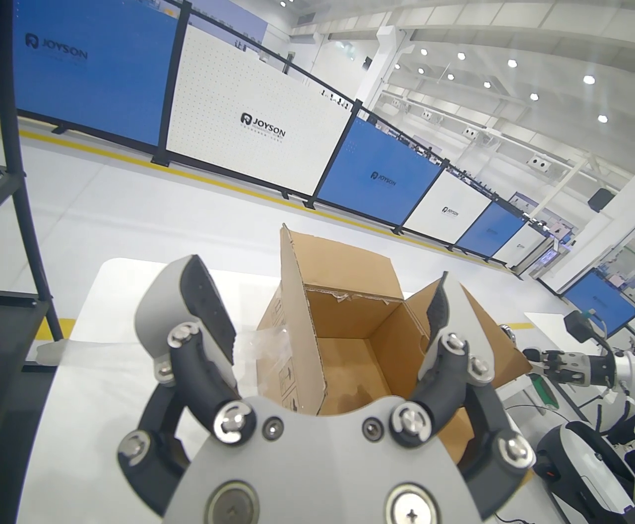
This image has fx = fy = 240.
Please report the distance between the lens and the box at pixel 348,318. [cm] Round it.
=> 53
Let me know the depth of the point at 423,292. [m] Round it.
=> 0.53
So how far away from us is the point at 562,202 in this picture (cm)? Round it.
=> 507
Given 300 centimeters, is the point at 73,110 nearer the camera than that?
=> yes
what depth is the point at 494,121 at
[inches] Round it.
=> 227
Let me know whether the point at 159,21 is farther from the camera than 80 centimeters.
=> yes
